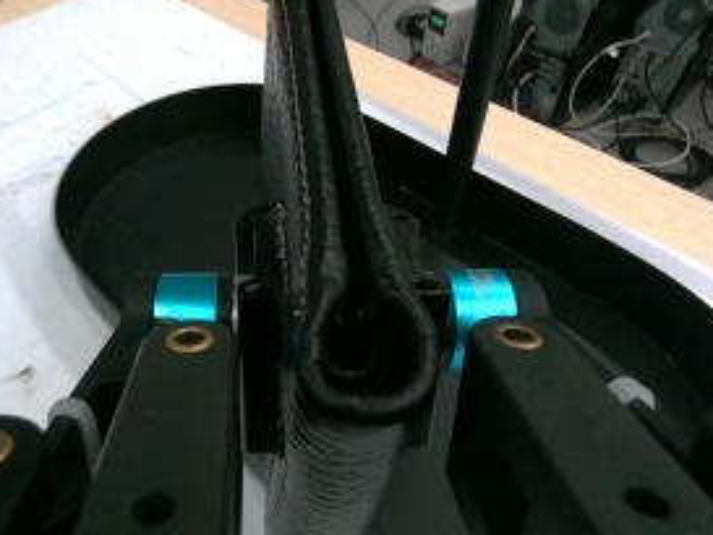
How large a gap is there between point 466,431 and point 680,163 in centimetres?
150.3

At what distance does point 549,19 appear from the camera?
133.0cm

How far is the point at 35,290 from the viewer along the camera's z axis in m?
0.23

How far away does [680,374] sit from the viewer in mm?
223

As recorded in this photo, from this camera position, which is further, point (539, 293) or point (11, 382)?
point (11, 382)

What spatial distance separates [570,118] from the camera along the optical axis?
1.48 metres

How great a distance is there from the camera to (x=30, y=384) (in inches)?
7.94

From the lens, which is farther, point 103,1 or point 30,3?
point 30,3

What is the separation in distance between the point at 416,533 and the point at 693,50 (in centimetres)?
149.5

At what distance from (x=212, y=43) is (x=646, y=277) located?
309mm

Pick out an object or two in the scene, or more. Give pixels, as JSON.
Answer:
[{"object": "black wallet", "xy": [338, 296]}]

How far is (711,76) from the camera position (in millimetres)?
1613

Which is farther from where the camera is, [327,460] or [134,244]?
[134,244]

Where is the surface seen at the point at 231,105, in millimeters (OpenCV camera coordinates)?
(-68, -87, 301)

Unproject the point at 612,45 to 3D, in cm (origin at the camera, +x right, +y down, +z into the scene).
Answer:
(55.4, -48.8, 134.8)

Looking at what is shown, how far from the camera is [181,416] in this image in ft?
0.20

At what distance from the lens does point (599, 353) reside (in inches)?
9.11

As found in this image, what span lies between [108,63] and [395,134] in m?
0.22
